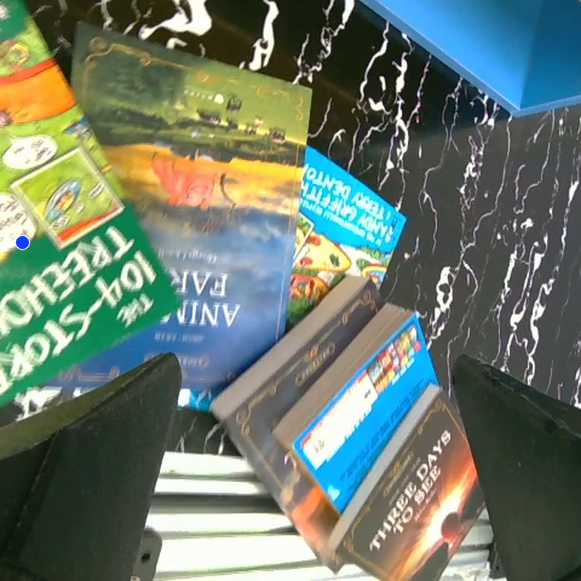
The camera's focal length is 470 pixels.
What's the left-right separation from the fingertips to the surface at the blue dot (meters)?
left by 0.153 meters
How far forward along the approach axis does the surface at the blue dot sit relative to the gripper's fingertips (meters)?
0.091 meters
